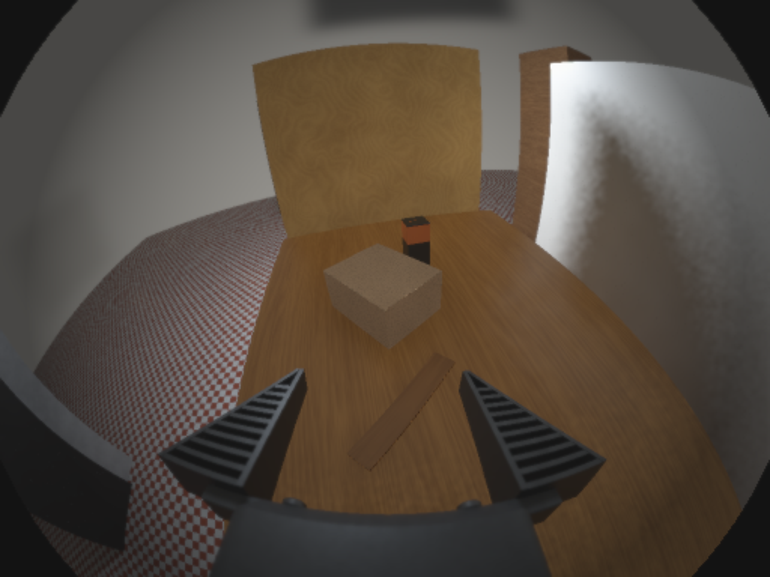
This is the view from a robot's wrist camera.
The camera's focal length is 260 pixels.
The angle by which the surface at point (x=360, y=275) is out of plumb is 90°.
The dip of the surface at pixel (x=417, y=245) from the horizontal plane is 90°.
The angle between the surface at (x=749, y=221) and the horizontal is 90°.
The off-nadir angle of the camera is 53°.
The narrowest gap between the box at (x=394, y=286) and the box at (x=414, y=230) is 20 mm.
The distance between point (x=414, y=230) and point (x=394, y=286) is 99 mm.
